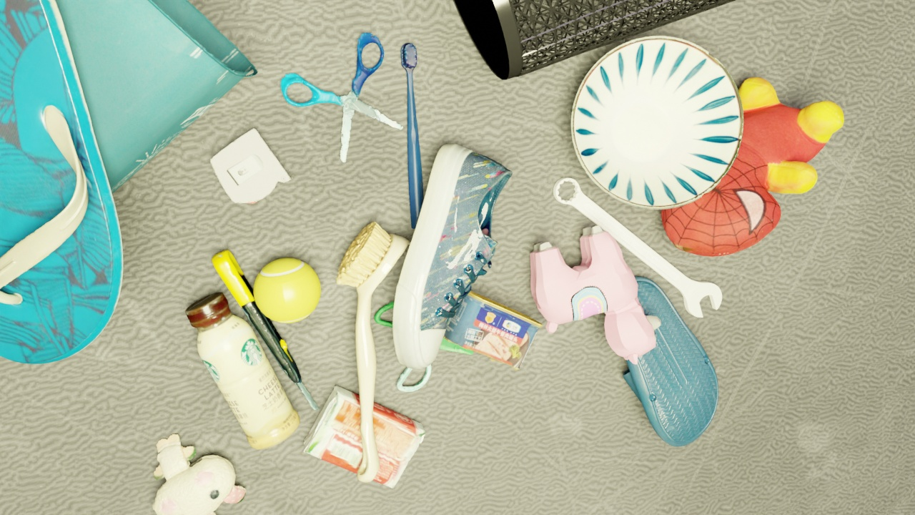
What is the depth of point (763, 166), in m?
0.68
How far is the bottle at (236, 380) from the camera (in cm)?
66.5
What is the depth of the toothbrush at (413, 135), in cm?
67.9
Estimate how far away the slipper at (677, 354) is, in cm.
79.0
